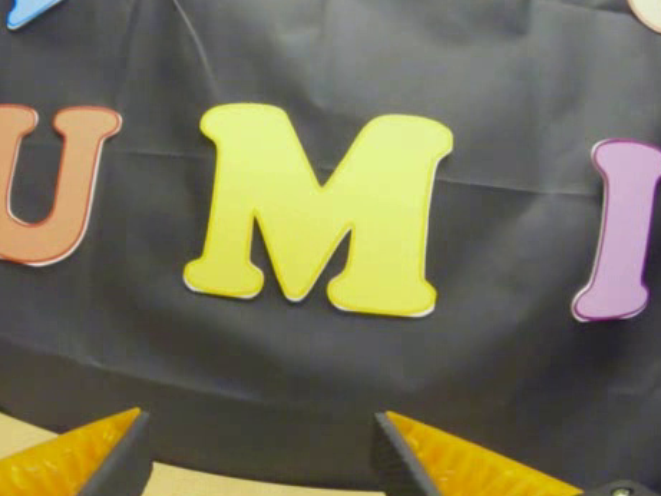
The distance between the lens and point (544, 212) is 614mm.
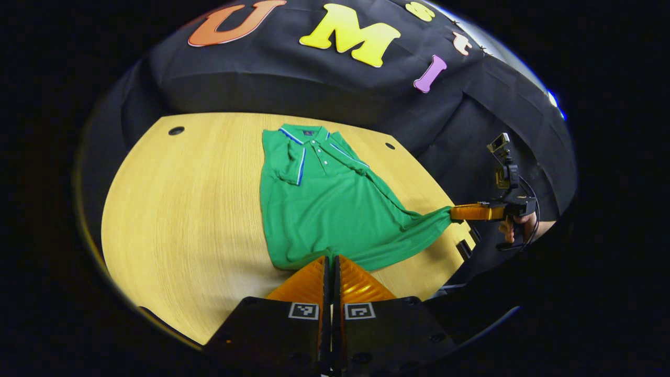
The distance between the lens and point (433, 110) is 723mm.
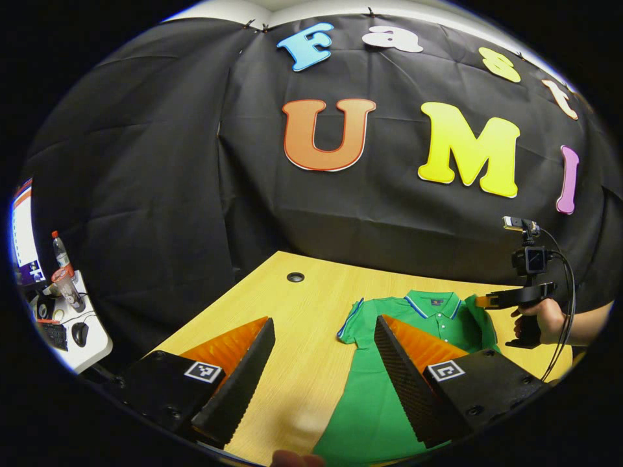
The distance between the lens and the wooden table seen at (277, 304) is 461mm.
